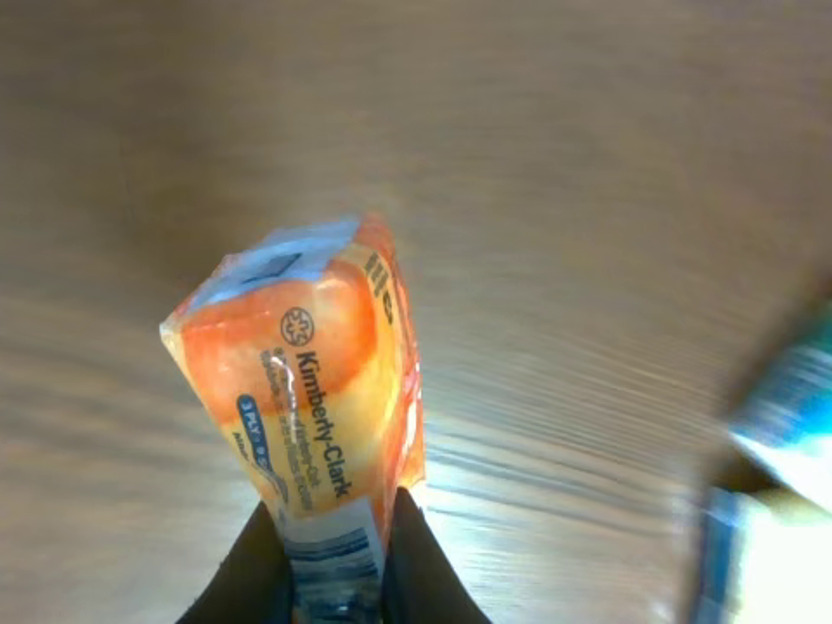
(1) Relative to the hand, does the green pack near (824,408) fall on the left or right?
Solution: right
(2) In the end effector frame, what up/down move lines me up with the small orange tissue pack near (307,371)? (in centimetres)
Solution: 4.1 cm up
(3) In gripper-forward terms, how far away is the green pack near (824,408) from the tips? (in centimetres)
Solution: around 12.2 cm
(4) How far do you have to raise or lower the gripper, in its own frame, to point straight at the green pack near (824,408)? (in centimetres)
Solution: 6.1 cm down
